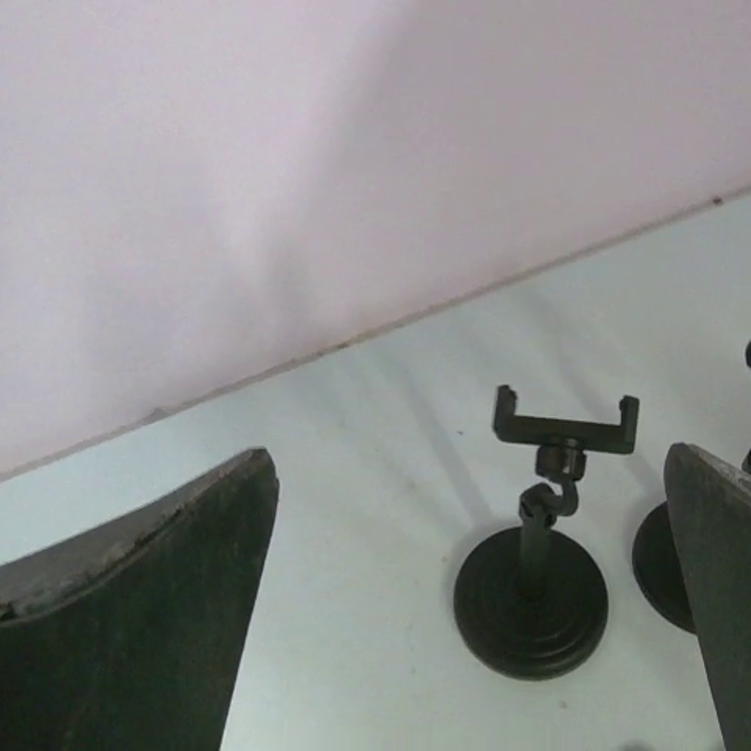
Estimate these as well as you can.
> Compute the depth of the stand at x=528, y=590 in camera coordinates.
A. 9.3 in B. 18.5 in C. 13.1 in D. 6.6 in
B
> To center the gripper on the stand at x=528, y=590, go left or right?
A. right B. left
A
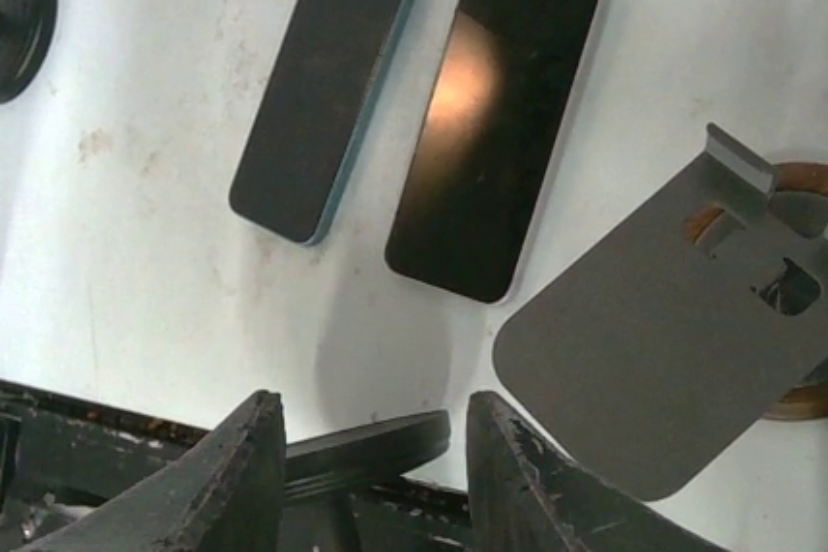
> Compute the depth of the phone at x=525, y=10 in camera coordinates.
A. 7.1 in B. 29.6 in C. 14.5 in D. 3.5 in
C
> To center the gripper on the phone at x=525, y=10, go left or right?
A. right B. left
A
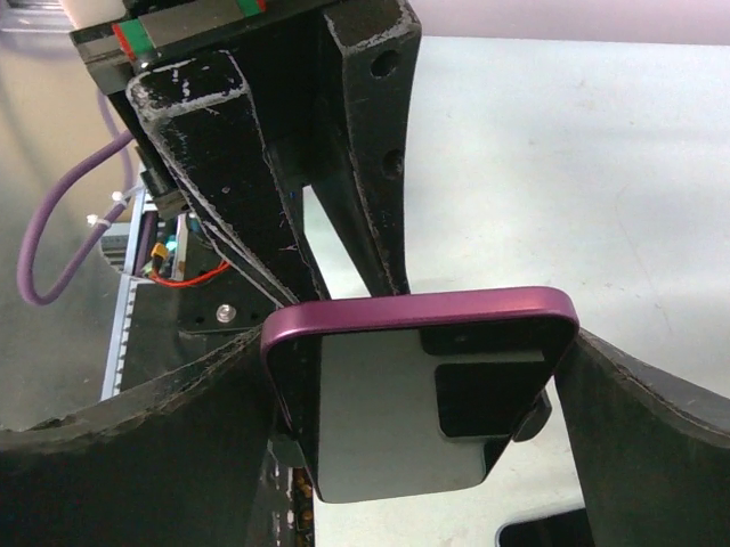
> Compute the depth of the purple-edged phone in camera coordinates.
A. 15.2 in B. 27.7 in C. 4.5 in D. 8.3 in
C
